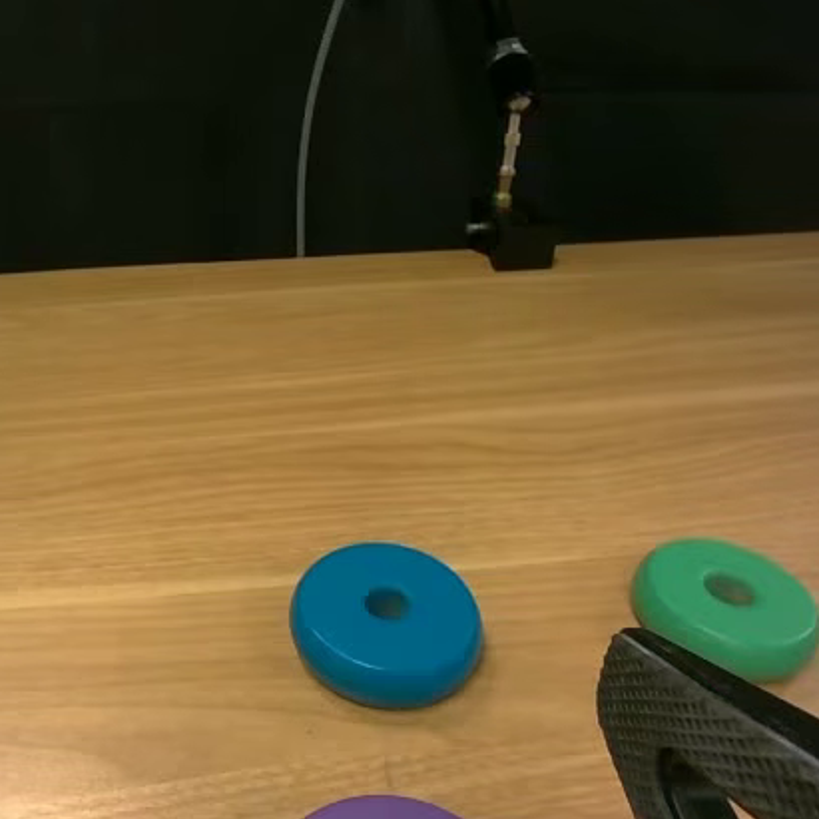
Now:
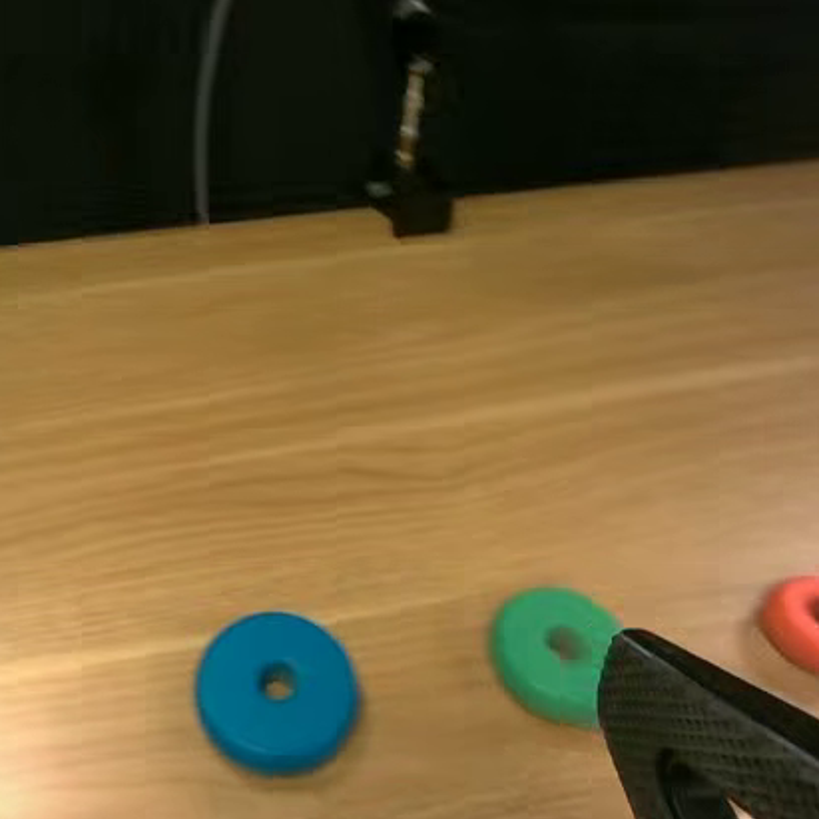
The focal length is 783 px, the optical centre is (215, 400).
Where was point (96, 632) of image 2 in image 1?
[177, 566]
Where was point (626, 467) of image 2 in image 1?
[773, 454]
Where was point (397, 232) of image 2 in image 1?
[496, 266]
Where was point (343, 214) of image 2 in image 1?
[441, 253]
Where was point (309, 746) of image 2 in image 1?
[425, 667]
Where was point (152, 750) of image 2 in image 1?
[236, 676]
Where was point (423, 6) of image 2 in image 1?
[522, 49]
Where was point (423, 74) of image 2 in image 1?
[520, 111]
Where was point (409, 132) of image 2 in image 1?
[507, 170]
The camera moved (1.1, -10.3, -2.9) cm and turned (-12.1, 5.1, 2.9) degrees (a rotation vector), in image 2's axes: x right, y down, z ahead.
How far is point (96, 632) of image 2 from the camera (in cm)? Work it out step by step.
Same point in image 1: (177, 566)
Lens distortion: small
With the camera's turn undone = (177, 566) rotated by (12.1, -5.1, -2.9) degrees = (112, 402)
Parallax in y = 402 - 632 = -230 px
Pixels from centre = 402 - 400 = 2 px
Depth = (focal length * move down - pixels from centre * move ahead) / parallax = (783 * (-10.3) - 2 * (-2.9)) / (-230) = (-8064.9 - (-5.8)) / (-230) = -8059.1 / (-230) = 35.0 cm
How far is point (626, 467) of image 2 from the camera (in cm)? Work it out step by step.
Same point in image 1: (773, 454)
Lens distortion: small
With the camera's turn undone = (773, 454) rotated by (12.1, -5.1, -2.9) degrees = (677, 264)
Parallax in y = 264 - 467 = -203 px
Pixels from centre = 264 - 400 = -136 px
Depth = (focal length * move down - pixels from centre * move ahead) / parallax = (783 * (-10.3) - (-136) * (-2.9)) / (-203) = (-8064.9 - 394.4) / (-203) = -8459.3 / (-203) = 41.7 cm
